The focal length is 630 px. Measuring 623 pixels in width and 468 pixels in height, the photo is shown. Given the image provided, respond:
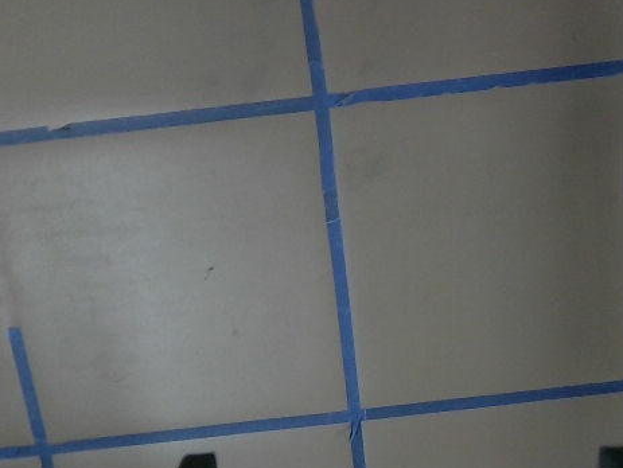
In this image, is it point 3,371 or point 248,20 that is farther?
point 3,371

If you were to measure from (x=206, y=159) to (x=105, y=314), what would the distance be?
0.141 m

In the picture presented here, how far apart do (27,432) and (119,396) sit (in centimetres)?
7.8

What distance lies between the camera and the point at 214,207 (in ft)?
1.500

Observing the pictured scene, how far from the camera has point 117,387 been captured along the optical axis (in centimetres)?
49.1

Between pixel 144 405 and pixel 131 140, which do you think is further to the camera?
pixel 144 405

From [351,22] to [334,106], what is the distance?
5.8cm

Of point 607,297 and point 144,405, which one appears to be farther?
point 144,405

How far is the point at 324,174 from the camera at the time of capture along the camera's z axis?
44.8cm

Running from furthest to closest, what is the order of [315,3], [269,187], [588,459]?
[588,459] > [269,187] > [315,3]

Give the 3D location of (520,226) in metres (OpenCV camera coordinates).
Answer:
(0.153, -0.005, 0.449)

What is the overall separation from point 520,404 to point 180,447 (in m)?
0.269

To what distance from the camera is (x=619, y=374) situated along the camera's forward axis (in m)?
0.472

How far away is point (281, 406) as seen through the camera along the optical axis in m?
0.489

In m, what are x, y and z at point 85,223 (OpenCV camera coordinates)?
(-0.162, -0.007, 0.464)

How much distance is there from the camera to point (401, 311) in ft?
1.536

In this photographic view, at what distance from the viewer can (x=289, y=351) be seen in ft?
1.572

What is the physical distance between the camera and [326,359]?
479 mm

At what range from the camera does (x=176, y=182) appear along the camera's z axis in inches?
17.88

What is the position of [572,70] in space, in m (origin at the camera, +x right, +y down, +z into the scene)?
(0.181, -0.114, 0.423)

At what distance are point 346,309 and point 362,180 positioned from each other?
0.323ft

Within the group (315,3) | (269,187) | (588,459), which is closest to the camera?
(315,3)

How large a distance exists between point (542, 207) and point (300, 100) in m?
0.191
